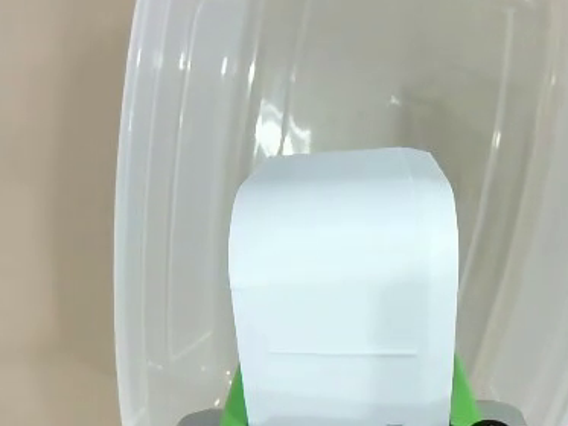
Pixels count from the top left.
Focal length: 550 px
<question>What's the z-distance of point column 79, row 254 from the camera, in mm? A rough figure will do.</question>
<answer>366</answer>
<question>How far away does point column 337, row 101 sit from the point where this was shot, in mm? A rough figure will do.</question>
<answer>304</answer>
<question>Quick one: depth of point column 216, row 262, in mm? A rough figure will do.</question>
<answer>341</answer>
